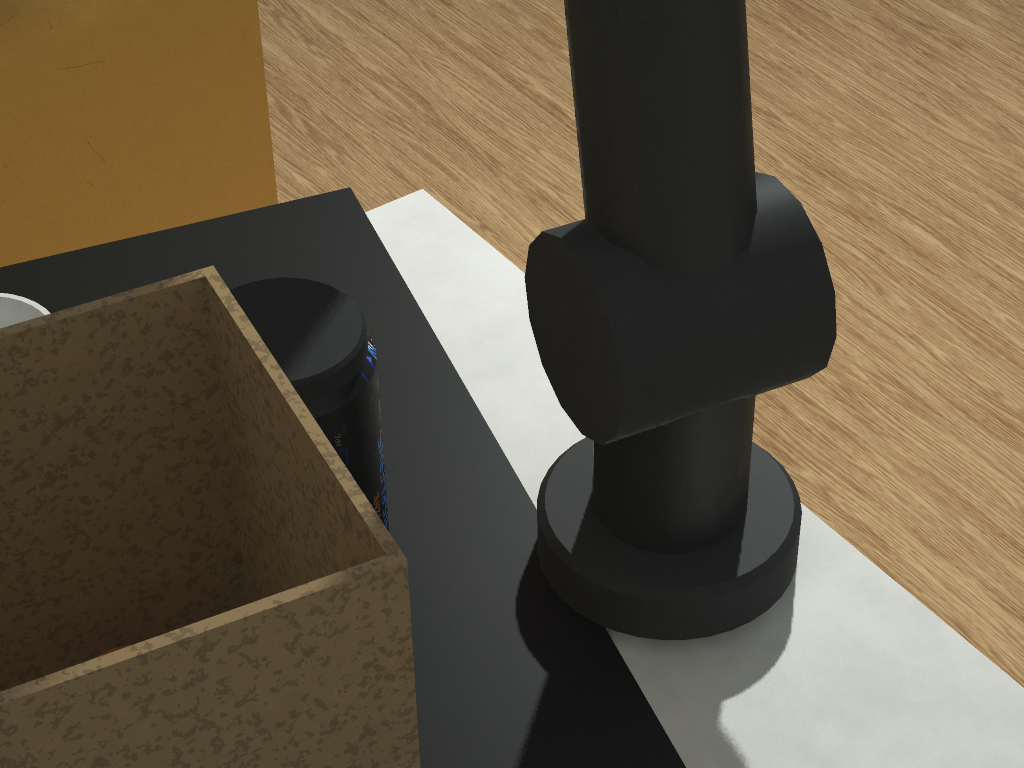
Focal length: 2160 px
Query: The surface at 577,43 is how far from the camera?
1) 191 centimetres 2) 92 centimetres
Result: 2
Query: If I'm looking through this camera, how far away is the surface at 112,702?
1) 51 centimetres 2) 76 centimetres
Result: 2
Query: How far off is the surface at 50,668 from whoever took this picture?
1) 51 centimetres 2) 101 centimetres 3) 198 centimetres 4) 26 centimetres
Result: 2
